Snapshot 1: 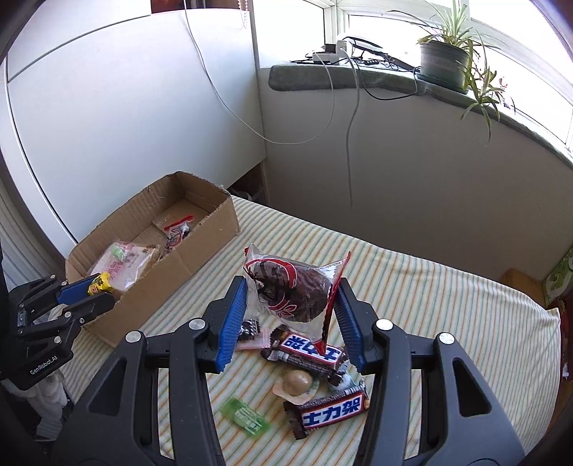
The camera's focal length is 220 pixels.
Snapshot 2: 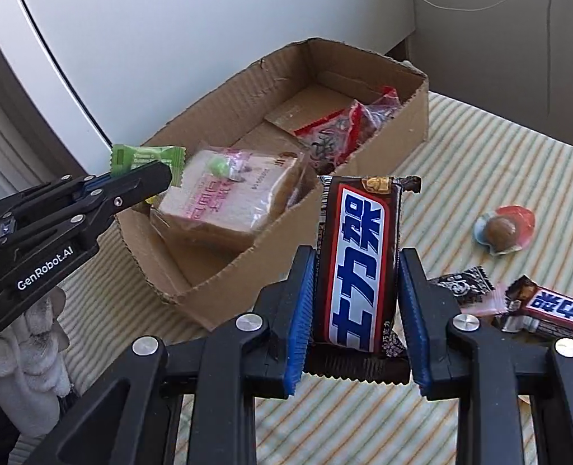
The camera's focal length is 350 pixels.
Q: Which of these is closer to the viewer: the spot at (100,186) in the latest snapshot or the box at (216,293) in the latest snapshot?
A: spot at (100,186) in the latest snapshot
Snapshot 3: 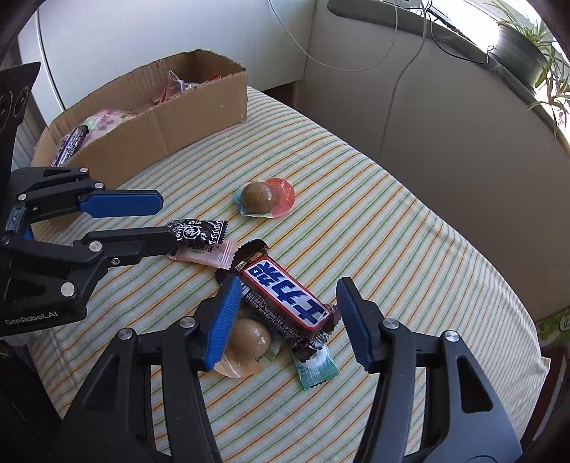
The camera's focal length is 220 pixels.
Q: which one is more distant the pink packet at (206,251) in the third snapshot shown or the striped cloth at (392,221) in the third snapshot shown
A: striped cloth
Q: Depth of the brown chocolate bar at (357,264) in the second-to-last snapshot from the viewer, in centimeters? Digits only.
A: 11
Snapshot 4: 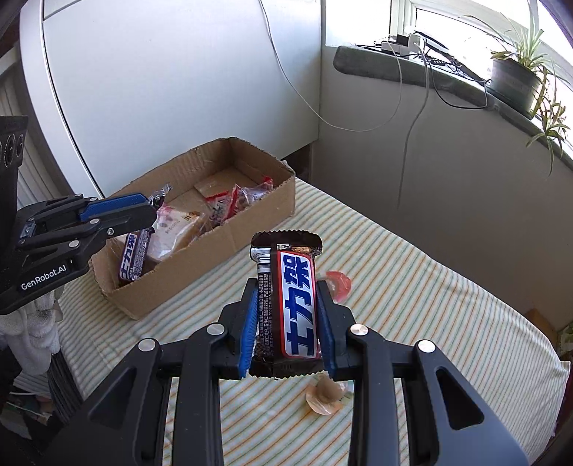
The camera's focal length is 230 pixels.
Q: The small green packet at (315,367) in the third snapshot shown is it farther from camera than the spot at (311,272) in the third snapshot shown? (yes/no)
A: No.
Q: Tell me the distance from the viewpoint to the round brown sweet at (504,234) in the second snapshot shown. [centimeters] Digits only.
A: 20
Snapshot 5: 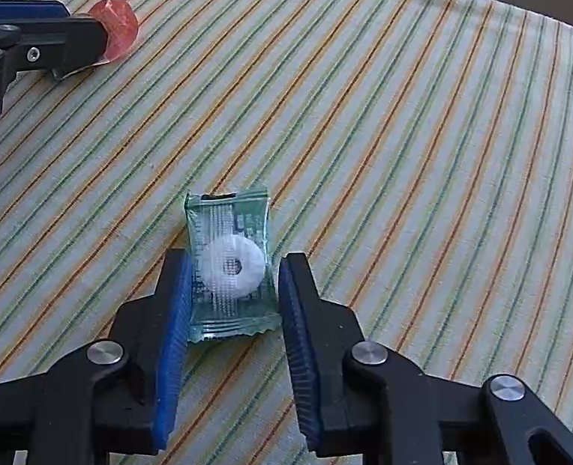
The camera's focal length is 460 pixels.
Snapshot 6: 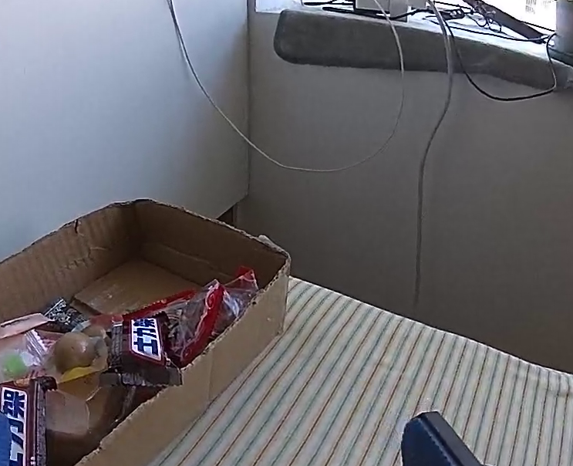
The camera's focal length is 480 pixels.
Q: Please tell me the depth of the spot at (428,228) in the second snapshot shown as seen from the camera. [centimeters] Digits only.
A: 24
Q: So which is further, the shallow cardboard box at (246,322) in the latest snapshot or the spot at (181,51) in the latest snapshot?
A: spot at (181,51) in the latest snapshot
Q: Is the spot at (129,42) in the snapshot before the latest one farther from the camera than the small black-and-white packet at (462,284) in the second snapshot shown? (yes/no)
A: No.
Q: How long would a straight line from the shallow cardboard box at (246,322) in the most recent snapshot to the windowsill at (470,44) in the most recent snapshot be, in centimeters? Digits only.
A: 49
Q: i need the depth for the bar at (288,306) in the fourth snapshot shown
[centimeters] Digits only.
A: 10
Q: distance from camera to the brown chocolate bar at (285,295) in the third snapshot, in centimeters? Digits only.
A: 12
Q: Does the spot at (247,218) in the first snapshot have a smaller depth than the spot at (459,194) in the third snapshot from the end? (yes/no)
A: Yes.
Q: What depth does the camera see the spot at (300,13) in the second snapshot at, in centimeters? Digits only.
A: 42
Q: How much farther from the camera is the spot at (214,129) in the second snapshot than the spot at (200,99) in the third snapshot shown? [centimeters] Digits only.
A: 17
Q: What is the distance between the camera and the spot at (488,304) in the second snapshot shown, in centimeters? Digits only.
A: 19
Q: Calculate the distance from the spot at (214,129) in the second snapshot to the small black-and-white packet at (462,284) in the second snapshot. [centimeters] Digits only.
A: 27
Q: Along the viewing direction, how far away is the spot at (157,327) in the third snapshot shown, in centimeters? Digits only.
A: 12
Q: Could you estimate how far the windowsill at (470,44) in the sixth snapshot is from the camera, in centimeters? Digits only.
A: 56
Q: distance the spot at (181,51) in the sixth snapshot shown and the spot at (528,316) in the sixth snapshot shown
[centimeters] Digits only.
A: 62
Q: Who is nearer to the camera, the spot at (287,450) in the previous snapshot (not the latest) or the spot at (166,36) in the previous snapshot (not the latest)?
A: spot at (287,450) in the previous snapshot (not the latest)
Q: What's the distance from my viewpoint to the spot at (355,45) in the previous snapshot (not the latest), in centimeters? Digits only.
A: 18
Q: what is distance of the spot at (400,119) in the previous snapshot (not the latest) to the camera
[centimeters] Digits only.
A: 16
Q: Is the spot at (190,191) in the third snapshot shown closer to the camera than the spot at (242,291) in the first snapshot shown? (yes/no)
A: No.
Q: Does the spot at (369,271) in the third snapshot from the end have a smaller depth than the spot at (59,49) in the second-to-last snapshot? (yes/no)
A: No.
